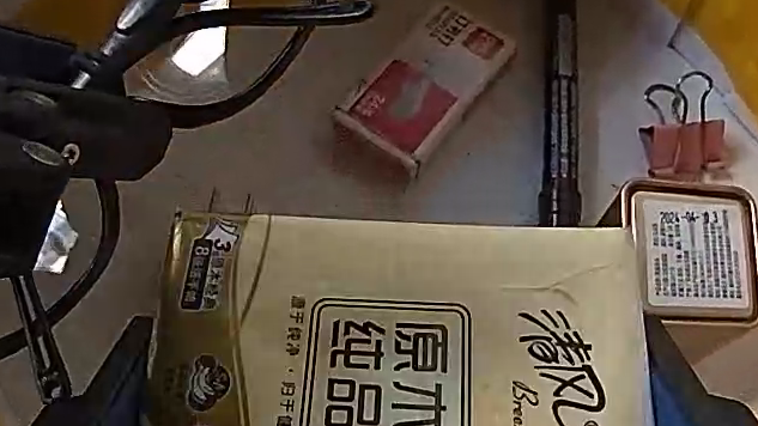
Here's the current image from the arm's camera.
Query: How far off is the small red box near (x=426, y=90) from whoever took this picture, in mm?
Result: roughly 256mm
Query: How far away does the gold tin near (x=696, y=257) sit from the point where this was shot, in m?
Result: roughly 0.200m
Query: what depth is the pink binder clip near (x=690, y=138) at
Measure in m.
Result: roughly 0.261m
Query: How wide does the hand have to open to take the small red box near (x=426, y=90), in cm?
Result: roughly 3.4cm
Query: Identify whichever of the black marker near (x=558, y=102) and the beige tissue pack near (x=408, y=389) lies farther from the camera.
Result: the black marker
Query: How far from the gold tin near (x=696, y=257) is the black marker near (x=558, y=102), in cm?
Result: roughly 8.2cm
